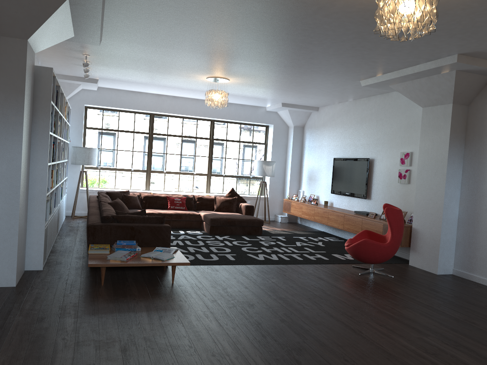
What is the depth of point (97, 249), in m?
5.077
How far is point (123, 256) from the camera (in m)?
4.843
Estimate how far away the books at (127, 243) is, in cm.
526.2
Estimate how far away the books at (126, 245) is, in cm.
526.3
